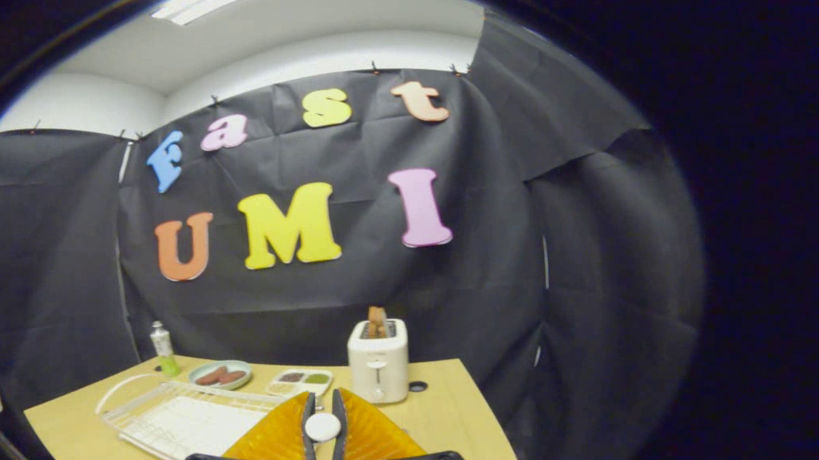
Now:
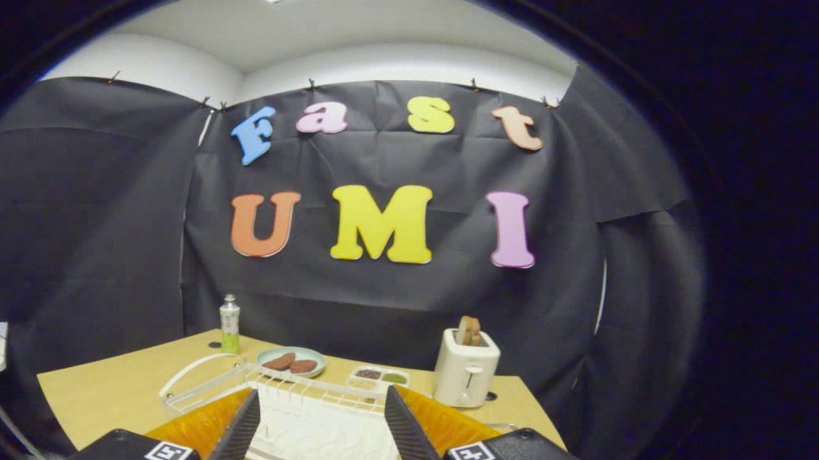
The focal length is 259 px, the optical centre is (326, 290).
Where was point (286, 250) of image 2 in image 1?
[208, 269]
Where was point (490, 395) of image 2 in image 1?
[418, 385]
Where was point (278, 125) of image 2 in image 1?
[186, 148]
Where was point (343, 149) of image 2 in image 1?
[244, 160]
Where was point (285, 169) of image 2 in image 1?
[195, 191]
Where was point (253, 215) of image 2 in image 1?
[174, 241]
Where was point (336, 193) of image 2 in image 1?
[241, 206]
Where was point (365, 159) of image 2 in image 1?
[264, 166]
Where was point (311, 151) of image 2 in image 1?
[216, 169]
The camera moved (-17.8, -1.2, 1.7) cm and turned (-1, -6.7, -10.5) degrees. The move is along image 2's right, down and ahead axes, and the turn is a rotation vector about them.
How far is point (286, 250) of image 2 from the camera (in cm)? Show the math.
Same point in image 1: (208, 269)
Lens distortion: too large to triangulate
Depth by eye ~ 94.9 cm
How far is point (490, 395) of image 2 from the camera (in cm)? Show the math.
Same point in image 1: (418, 385)
Lens distortion: too large to triangulate
Depth by eye ~ 51.3 cm
